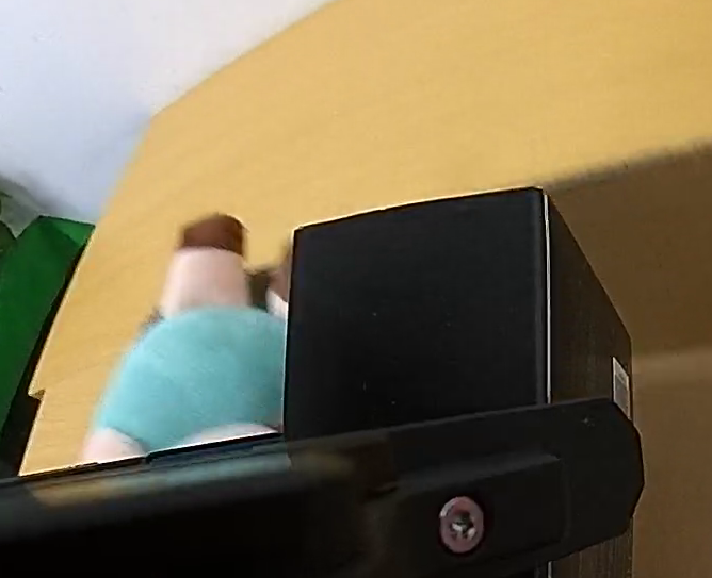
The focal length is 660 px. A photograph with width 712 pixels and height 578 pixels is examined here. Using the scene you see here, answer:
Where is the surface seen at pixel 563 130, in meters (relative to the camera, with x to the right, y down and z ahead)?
(0.096, -0.080, 0.301)

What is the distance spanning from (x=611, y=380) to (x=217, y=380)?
0.108 meters

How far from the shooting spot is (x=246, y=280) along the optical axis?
214mm

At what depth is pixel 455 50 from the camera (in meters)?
0.412

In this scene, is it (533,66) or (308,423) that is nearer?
(308,423)

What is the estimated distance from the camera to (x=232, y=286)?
207 millimetres

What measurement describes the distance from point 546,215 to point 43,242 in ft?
3.440

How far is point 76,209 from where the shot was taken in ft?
3.325

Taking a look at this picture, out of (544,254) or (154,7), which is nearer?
(544,254)

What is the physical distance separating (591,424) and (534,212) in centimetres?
3.3

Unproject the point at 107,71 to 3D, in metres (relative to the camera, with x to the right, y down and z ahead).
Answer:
(-0.315, -0.287, 0.761)

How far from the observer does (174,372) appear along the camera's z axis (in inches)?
7.29

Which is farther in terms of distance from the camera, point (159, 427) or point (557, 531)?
point (159, 427)

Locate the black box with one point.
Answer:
(458, 390)

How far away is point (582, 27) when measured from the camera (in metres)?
0.344

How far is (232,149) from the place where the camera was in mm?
554

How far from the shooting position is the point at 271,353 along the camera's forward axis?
0.191 meters

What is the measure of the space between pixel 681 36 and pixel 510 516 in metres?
0.312
